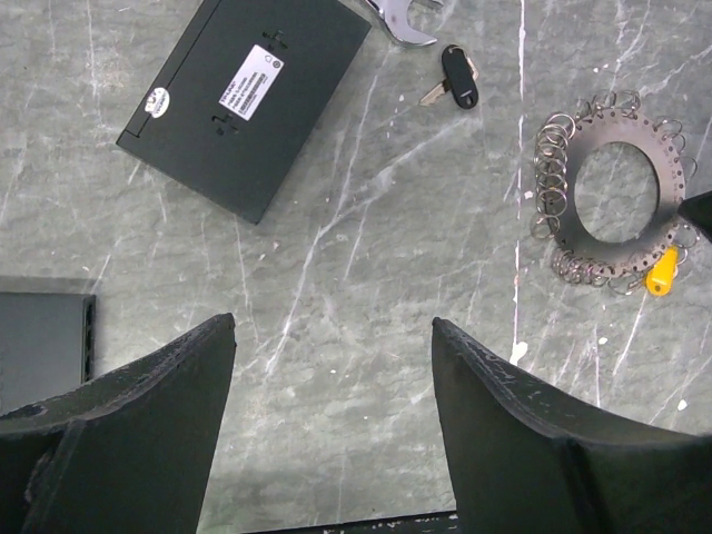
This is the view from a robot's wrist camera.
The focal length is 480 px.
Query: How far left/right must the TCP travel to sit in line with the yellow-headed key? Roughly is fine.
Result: 0.27 metres to the right.
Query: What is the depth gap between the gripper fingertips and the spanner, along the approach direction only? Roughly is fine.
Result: 0.28 metres.
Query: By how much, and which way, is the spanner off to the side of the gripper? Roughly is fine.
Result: 0.04 metres to the right.
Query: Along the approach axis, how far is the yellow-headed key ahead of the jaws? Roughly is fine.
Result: 0.17 metres.
